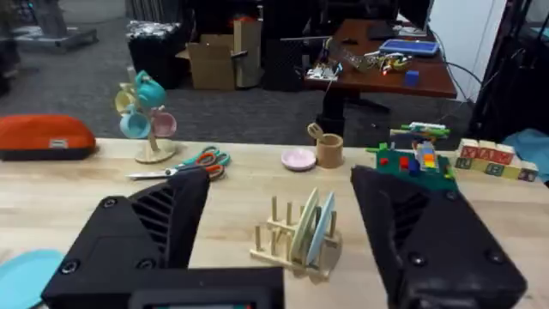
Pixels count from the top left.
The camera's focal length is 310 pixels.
<question>Give me the range from the camera to point (51, 240). Use feet. Number only.</question>
<answer>1.8</answer>
<question>What's the depth of point (371, 71) in this frame in feet? Number only.</question>
<answer>5.1</answer>
<question>With point (502, 99) as zero, what's the depth of point (281, 74) in feet? Number only.</question>
<answer>3.9</answer>
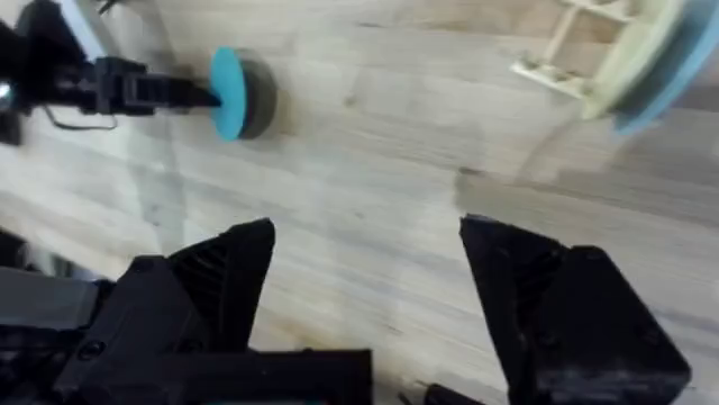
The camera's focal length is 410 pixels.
<question>Give me the range from the camera to point (140, 133). Use feet. Number only.</question>
<answer>2.0</answer>
<question>What's the depth of point (499, 66) in this frame in feet? Number only.</question>
<answer>1.3</answer>
